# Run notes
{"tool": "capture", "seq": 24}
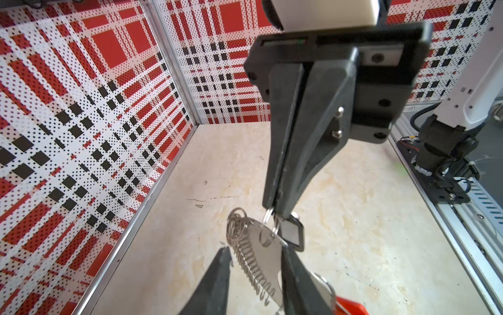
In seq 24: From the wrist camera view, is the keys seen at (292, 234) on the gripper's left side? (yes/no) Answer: No
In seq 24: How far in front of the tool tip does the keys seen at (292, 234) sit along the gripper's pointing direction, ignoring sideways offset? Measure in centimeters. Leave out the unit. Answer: 2.1
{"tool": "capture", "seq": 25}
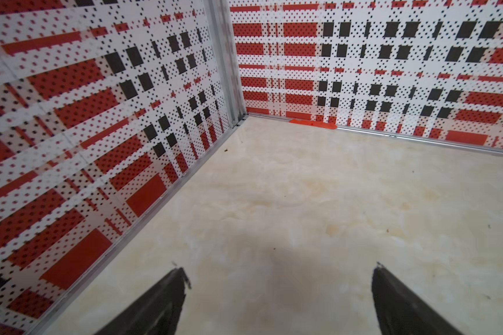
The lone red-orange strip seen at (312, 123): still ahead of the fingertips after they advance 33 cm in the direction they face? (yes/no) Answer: Yes
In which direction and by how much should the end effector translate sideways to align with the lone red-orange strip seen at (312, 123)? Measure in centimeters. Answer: 8.8 right
